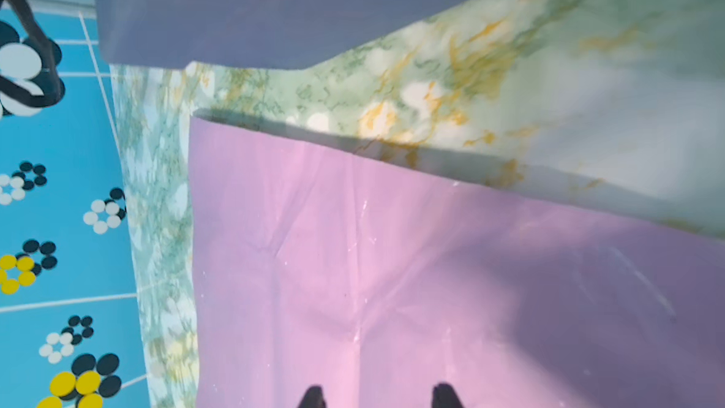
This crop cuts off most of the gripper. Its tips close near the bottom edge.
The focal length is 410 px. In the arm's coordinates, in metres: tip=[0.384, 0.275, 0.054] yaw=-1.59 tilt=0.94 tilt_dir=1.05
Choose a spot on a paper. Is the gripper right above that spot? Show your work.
Paper: pixel (455, 291)
Where the gripper would land: (478, 350)
Gap right in the picture ≈ -0.007 m
Gap up in the picture ≈ 0.015 m
Picture right, in the arm's axes = (cos(yaw), sin(yaw)) = (cos(-1.59), sin(-1.59)) = (-0.019, -1.000)
Picture up, in the arm's axes = (-sin(yaw), cos(yaw)) = (1.000, -0.019)
Move = gap right · picture right + gap up · picture up = -0.007 · (-0.019, -1.000) + 0.015 · (1.000, -0.019) = (0.015, 0.007) m
Target = tip + move = (0.384, 0.275) + (0.015, 0.007) = (0.399, 0.282) m
Length of the move = √(0.015² + 0.007²) = 0.017 m
Lined up (within 0.02 m)? 0.017 < 0.02, so yes
